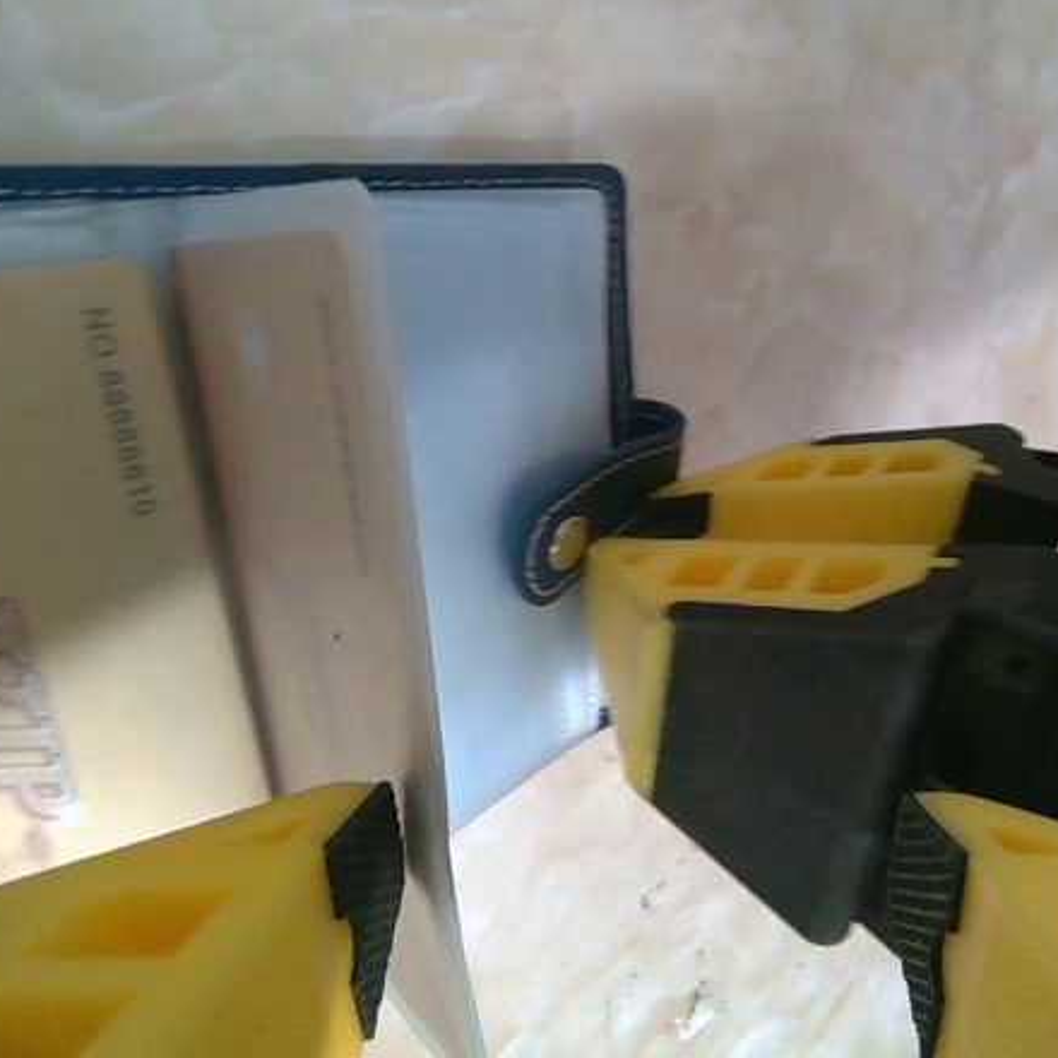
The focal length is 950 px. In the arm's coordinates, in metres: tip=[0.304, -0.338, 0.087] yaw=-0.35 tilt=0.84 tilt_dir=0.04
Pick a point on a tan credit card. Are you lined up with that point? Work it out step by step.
Tan credit card: pixel (66, 696)
Going straight down, the gripper lands at: (309, 659)
Offset right in the picture: about -0.034 m
Offset up in the picture: about 0.007 m (measured in the arm's xy plane; from this camera angle, the point appears below the landing spot)
Picture right, in the arm's axes = (cos(yaw), sin(yaw)) = (cos(-0.35), sin(-0.35)) = (0.939, -0.343)
Picture up, in the arm's axes = (-sin(yaw), cos(yaw)) = (0.343, 0.939)
Move = offset right * picture right + offset up * picture up = -0.034 * (0.939, -0.343) + 0.007 * (0.343, 0.939) = (-0.030, 0.018) m
Target = tip + move = (0.304, -0.338) + (-0.030, 0.018) = (0.274, -0.320) m
Distance to move = sqrt((-0.030)^2 + 0.018^2) = 0.035 m
Lined up (within 0.02 m)? 0.035 >= 0.02, so no
